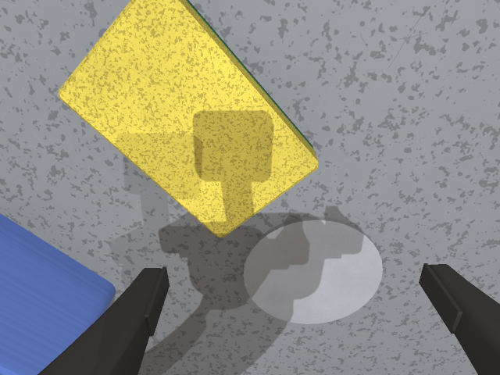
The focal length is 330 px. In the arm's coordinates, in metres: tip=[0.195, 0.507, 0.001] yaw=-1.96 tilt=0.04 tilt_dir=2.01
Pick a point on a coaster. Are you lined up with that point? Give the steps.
Coaster: pixel (312, 270)
Where the gripper would land: (280, 162)
Error right in the picture ≈ 0.024 m
Error up in the picture ≈ -0.091 m
Picture right, in the arm's axes = (cos(yaw), sin(yaw)) = (cos(-1.96), sin(-1.96)) = (-0.379, -0.925)
Picture up, in the arm's axes = (-sin(yaw), cos(yaw)) = (0.925, -0.379)
Move = error right * picture right + error up * picture up = 0.024 * (-0.379, -0.925) + (-0.091) * (0.925, -0.379) = (-0.093, 0.012) m
Goal = tip + move = (0.195, 0.507) + (-0.093, 0.012) = (0.102, 0.519) m
Distance to move = sqrt((-0.093)^2 + 0.012^2) = 0.094 m
Lined up (within 0.02 m)? 0.094 >= 0.02, so no
